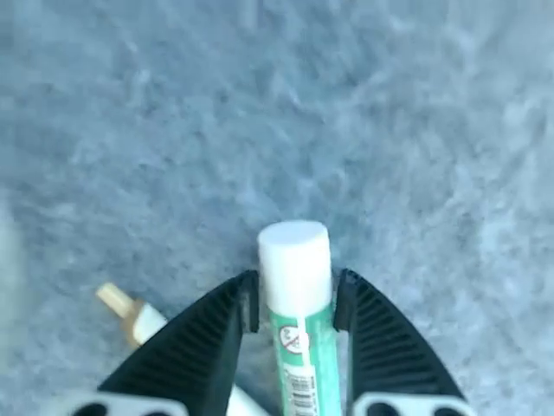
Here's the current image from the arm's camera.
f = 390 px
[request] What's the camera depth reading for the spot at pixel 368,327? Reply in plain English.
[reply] 9.8 cm, roughly.
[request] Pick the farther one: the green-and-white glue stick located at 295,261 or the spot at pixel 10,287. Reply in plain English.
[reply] Farther: the spot at pixel 10,287
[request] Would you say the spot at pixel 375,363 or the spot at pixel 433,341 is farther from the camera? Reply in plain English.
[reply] The spot at pixel 433,341 is more distant.
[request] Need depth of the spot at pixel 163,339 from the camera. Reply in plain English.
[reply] The depth is 9.3 cm.
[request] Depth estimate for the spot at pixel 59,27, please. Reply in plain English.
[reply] The camera is 10.2 cm from the spot at pixel 59,27.
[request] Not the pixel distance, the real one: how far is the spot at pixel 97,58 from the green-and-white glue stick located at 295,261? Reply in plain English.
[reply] Around 7.5 cm.
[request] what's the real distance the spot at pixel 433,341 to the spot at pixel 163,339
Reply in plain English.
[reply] My estimate is 9.0 cm.
